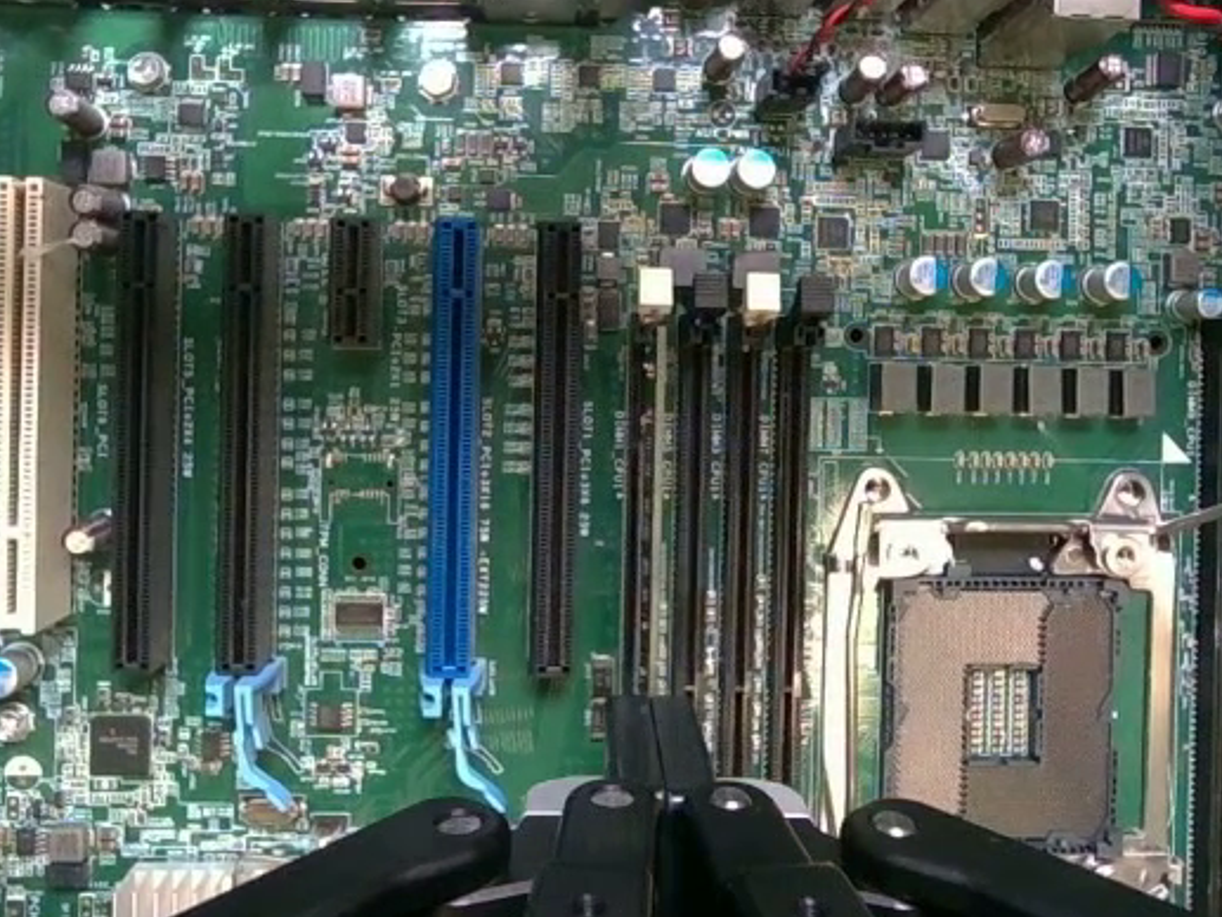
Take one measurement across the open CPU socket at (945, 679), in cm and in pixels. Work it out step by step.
Real size ≈ 8.0 cm
Edges: (816, 678), (1173, 682)
Apparent size = √((1173 - 816)² + (682 - 678)²) = 357 px
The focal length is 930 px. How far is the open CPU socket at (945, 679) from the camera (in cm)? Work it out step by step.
Depth = focal length × real size / apparent size = 930 × 8.0 / 357 = 20.8 cm
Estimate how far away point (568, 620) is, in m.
0.192
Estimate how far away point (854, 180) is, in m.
0.199
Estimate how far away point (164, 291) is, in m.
0.186
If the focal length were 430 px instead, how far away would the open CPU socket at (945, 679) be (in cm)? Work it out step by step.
Depth = focal length × real size / apparent size = 430 × 8.0 / 357 = 9.6 cm
